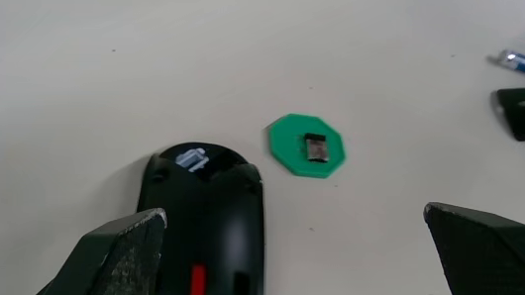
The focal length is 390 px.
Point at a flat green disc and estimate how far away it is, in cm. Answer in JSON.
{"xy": [288, 142], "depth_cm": 23.4}
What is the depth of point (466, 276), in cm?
8.5
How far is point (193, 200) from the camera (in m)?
0.17
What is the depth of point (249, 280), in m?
0.16
